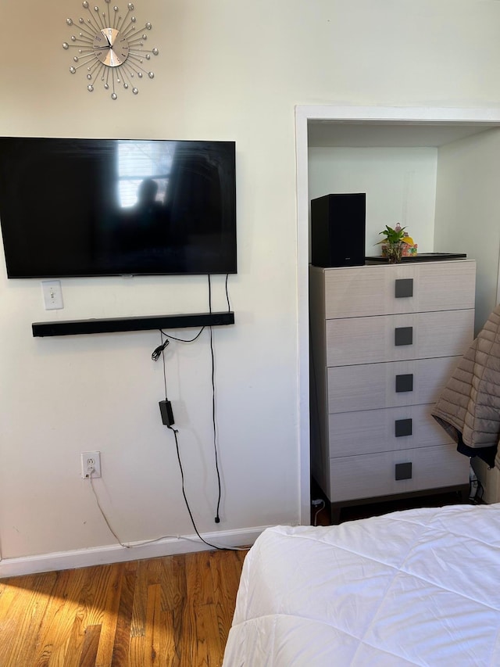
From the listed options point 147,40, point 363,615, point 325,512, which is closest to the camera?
point 363,615

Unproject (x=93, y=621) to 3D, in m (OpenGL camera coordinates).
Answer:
(-0.61, -1.12, -1.82)

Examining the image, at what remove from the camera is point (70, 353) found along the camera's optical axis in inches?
78.1

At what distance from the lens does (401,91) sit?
6.60 feet

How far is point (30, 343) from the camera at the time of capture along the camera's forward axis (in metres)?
1.94

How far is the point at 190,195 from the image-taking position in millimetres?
1882

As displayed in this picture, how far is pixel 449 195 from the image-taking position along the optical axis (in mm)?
2582

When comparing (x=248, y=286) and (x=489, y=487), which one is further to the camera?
(x=489, y=487)

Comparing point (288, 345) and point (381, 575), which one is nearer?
point (381, 575)

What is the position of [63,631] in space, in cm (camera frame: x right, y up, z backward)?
(-71, -113, -177)

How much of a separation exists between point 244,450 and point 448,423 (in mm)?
937

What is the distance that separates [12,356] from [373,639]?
66.4 inches

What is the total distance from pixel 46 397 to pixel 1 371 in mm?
208

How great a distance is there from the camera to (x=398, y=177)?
2.64 m

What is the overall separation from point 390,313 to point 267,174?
2.77ft

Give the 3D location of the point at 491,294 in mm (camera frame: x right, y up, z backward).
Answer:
(1218, 197, -2350)

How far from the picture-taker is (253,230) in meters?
2.01

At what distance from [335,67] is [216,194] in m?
0.73

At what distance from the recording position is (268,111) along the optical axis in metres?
1.93

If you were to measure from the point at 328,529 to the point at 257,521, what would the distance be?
1061 millimetres

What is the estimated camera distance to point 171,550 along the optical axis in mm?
2184

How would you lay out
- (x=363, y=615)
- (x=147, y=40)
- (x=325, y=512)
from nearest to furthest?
(x=363, y=615) < (x=147, y=40) < (x=325, y=512)

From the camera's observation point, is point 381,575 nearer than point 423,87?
Yes
